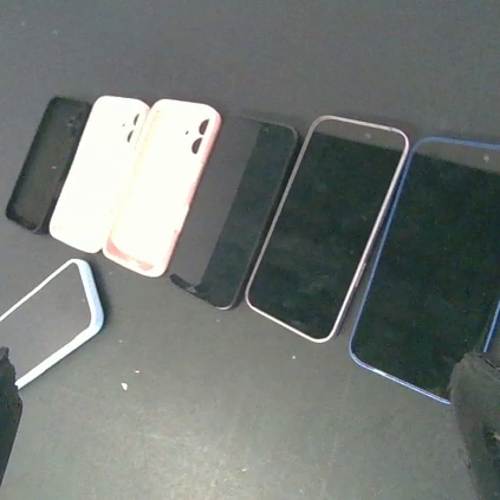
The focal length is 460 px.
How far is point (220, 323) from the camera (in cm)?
34.6
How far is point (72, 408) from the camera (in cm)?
40.7
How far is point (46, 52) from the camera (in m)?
0.57
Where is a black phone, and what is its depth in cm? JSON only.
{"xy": [436, 287], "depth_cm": 27.0}
